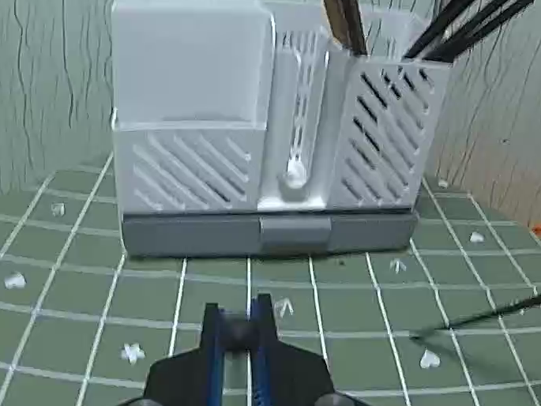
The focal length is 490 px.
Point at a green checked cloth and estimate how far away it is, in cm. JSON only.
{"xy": [19, 324], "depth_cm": 29.9}
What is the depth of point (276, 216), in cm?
36.5
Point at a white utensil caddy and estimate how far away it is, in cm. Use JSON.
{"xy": [256, 138], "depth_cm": 33.1}
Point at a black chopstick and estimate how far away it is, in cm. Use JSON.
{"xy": [449, 13], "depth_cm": 31.5}
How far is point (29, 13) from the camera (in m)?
0.704
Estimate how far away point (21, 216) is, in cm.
40.2
